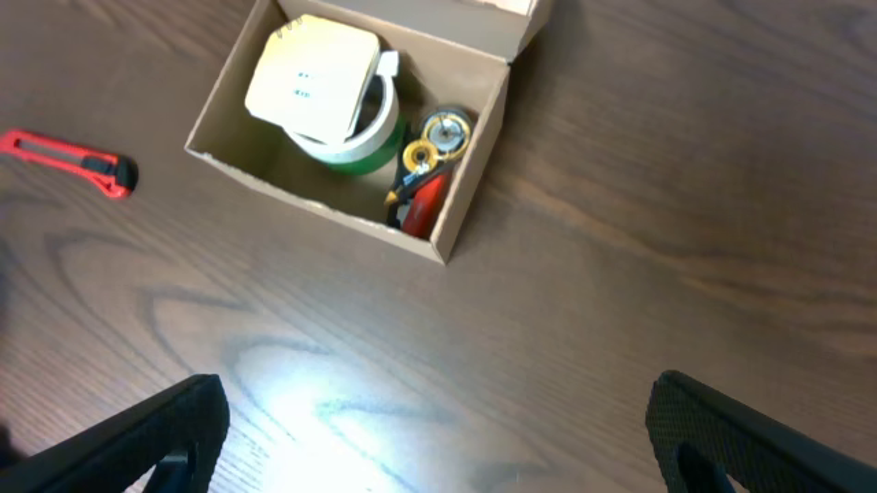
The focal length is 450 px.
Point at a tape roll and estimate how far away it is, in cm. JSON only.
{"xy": [363, 152], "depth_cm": 33.7}
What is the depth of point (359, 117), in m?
0.324
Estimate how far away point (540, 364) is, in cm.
35.6
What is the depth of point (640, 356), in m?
0.349
